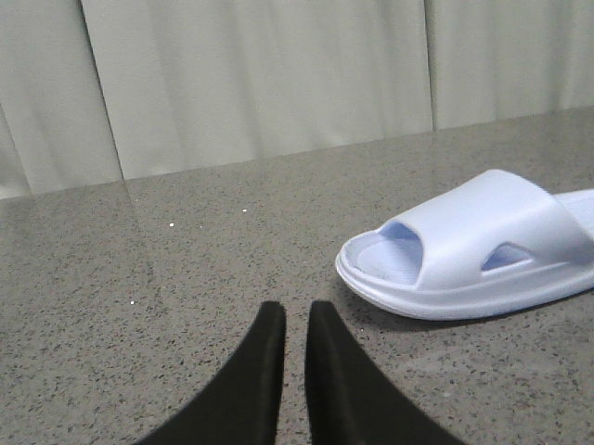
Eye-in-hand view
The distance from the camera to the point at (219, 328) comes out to 275 mm.
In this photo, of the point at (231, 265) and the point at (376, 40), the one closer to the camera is the point at (231, 265).
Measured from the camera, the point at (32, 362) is 270 mm away.
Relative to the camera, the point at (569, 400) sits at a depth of 194 mm.
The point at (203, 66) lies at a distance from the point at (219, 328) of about 397 mm.
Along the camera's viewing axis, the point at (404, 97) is 635 mm out.
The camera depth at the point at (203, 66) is 577 mm.
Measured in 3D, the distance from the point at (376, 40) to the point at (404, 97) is 86 mm.
